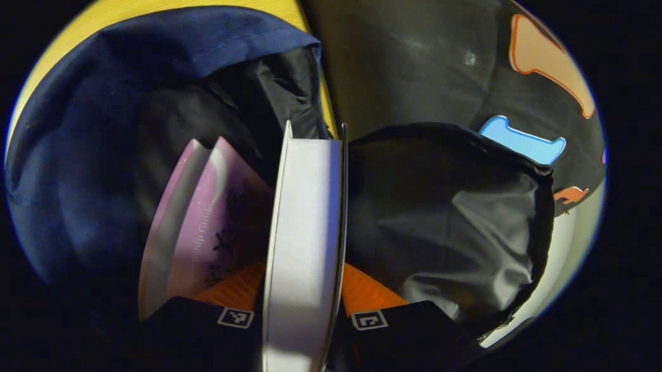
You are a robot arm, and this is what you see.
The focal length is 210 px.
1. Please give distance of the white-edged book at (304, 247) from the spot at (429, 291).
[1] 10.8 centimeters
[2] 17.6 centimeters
[1] 10.8 centimeters
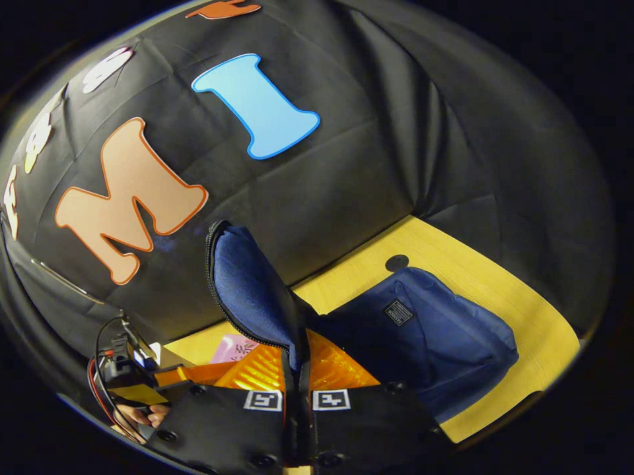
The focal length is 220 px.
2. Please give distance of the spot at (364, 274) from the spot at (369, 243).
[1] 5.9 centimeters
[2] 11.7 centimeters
[2] 11.7 centimeters
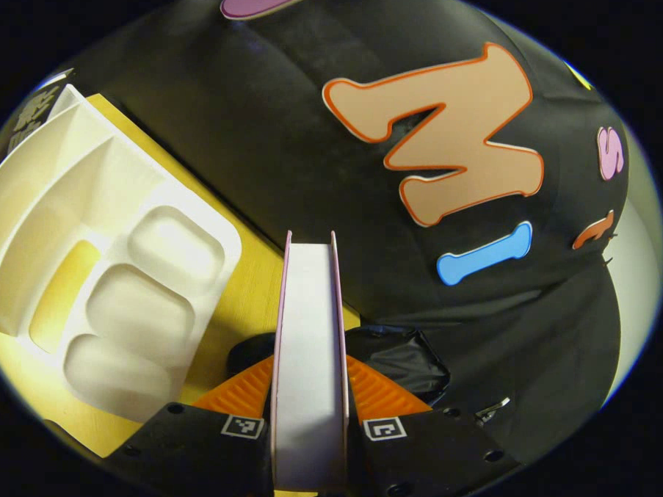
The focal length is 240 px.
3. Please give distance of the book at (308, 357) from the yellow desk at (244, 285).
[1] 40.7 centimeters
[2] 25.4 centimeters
[1] 40.7 centimeters
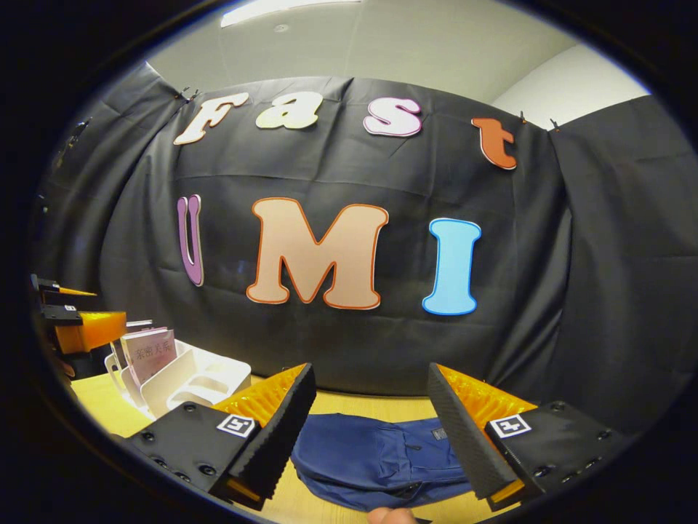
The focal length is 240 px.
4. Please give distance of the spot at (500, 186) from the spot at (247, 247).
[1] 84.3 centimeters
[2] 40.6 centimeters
[1] 84.3 centimeters
